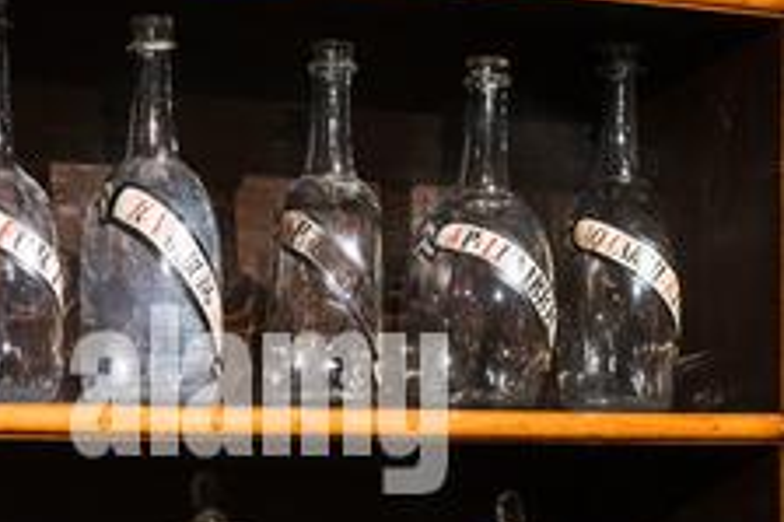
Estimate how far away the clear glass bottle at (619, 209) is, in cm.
235.0
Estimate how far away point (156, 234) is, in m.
2.152
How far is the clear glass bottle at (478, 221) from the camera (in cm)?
229.7
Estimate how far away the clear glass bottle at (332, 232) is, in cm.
225.8
